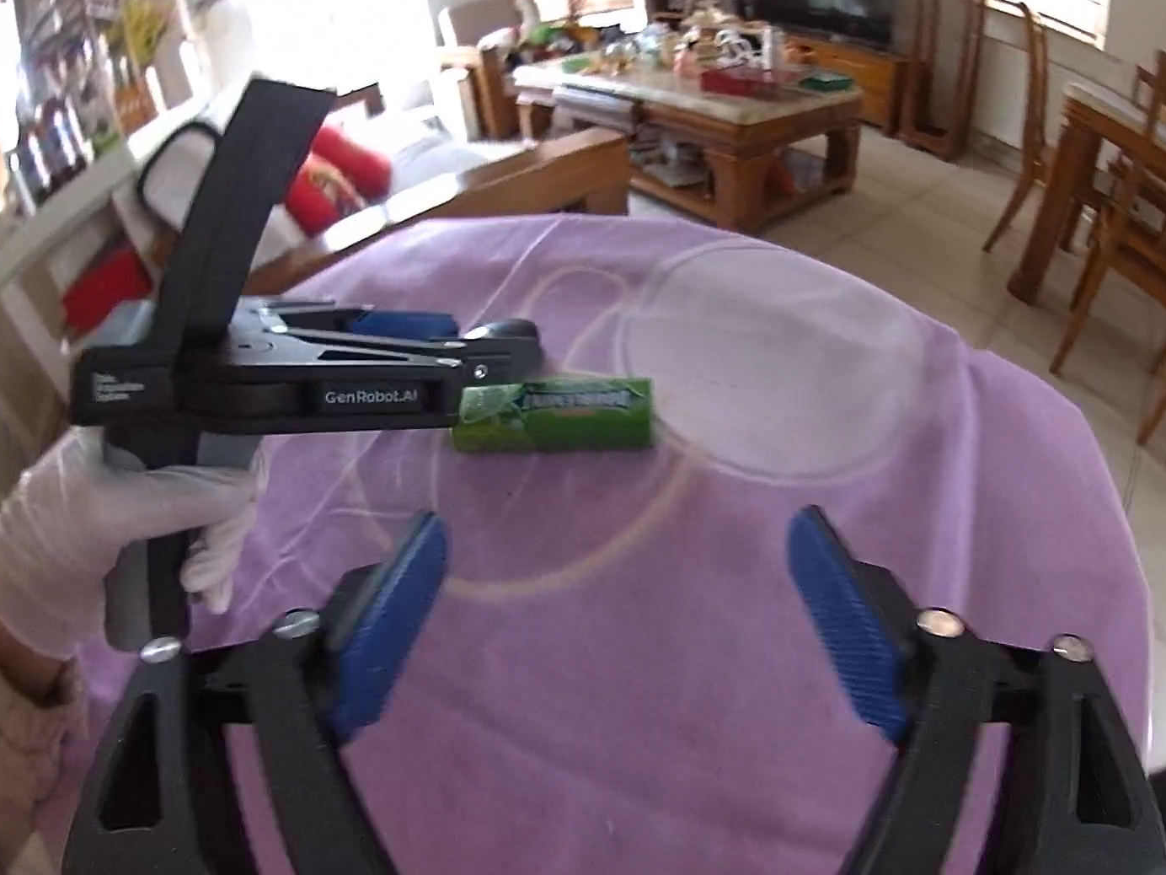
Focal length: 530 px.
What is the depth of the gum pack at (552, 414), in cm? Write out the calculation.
Real size: about 3.1 cm
Endpoints: (551, 377), (553, 452)
Size in the image = sqrt((553 - 551)^2 + (452 - 377)^2) = 75 px
Distance = focal length * real size / size in the image = 530 * 3.1 / 75 = 21.9 cm
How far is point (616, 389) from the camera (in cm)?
21.4
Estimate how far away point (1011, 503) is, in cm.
16.1
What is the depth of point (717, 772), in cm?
12.3
